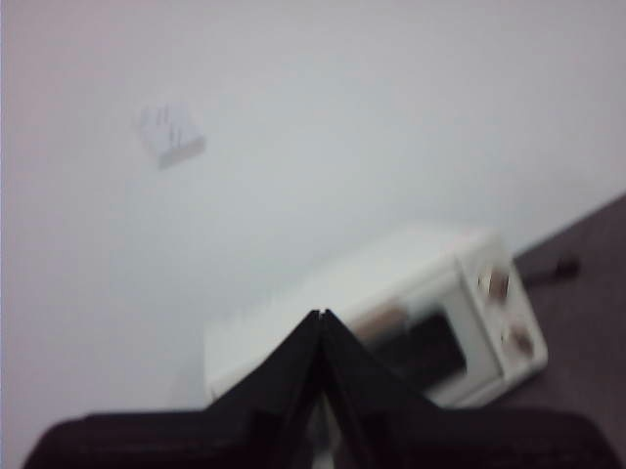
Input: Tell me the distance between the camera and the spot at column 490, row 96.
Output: About 89.3cm from the camera.
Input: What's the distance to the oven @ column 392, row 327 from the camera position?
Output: Around 45.3cm.
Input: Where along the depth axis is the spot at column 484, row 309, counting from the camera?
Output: The spot at column 484, row 309 sits about 50.7cm away.
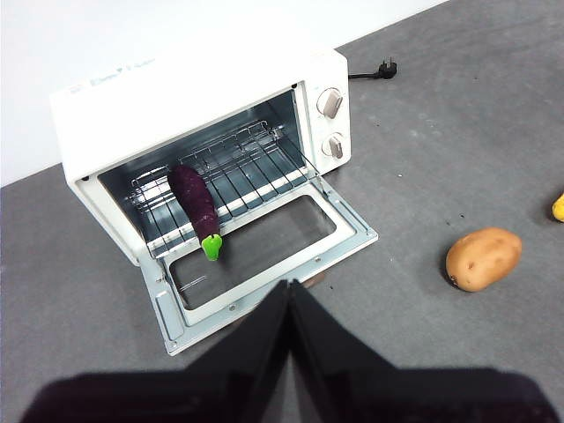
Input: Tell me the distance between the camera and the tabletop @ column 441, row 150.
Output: About 65.7cm from the camera.
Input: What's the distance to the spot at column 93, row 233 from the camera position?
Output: Around 65.8cm.
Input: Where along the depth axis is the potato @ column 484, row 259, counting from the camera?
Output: The potato @ column 484, row 259 sits about 46.0cm away.
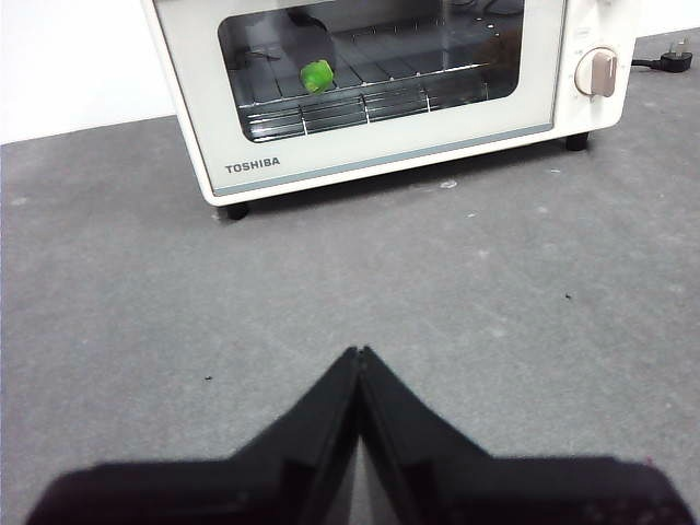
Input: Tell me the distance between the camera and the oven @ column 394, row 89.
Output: About 38.7cm from the camera.
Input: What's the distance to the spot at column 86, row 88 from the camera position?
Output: Around 66.5cm.
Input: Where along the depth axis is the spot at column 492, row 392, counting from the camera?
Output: The spot at column 492, row 392 sits about 25.4cm away.
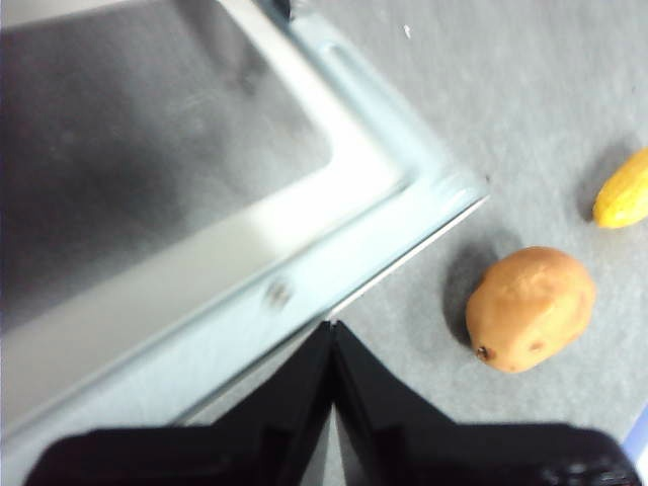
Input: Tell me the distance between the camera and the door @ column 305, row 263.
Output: About 24.6cm from the camera.
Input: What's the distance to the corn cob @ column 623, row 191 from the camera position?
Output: Around 36.4cm.
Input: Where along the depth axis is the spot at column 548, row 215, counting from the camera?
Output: The spot at column 548, row 215 sits about 35.8cm away.
